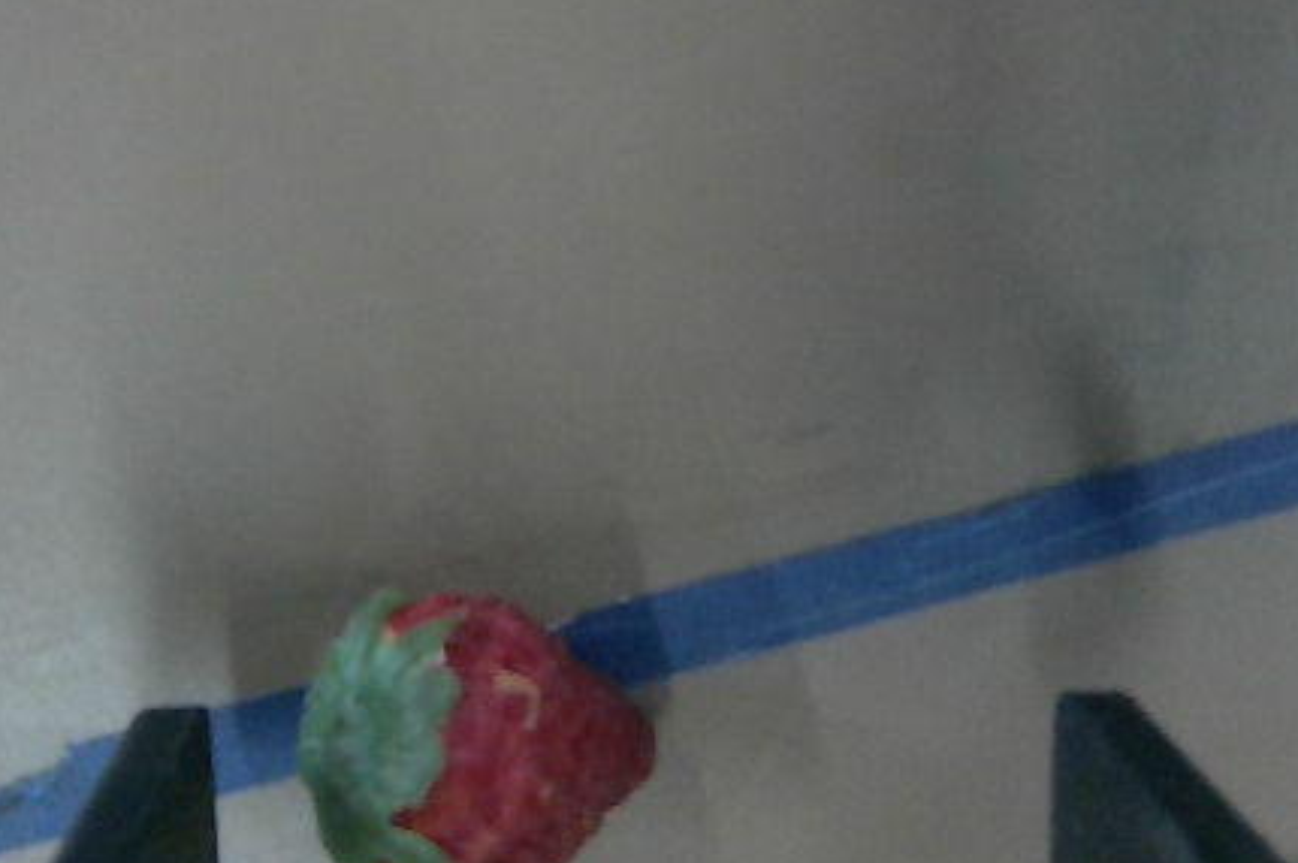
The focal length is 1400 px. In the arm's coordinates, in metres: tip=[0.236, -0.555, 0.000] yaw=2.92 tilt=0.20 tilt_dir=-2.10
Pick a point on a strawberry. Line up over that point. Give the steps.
Strawberry: at (469, 752)
Where the gripper would land: (624, 735)
Gap right in the image ≈ -0.018 m
Gap up in the image ≈ 0.005 m
Image right, in the arm's axes = (cos(yaw), sin(yaw)) = (cos(2.92), sin(2.92)) = (-0.976, 0.220)
Image up, in the arm's axes = (-sin(yaw), cos(yaw)) = (-0.220, -0.976)
Move = gap right × image right + gap up × image up = -0.018 × (-0.976, 0.220) + 0.005 × (-0.220, -0.976) = (0.016, -0.009) m
New position = tip + move = (0.236, -0.555) + (0.016, -0.009) = (0.252, -0.564) m
Distance to move = √(0.016² + (-0.009)²) = 0.018 m
Lined up to begin with (within 0.02 m)? 0.018 < 0.02, so yes
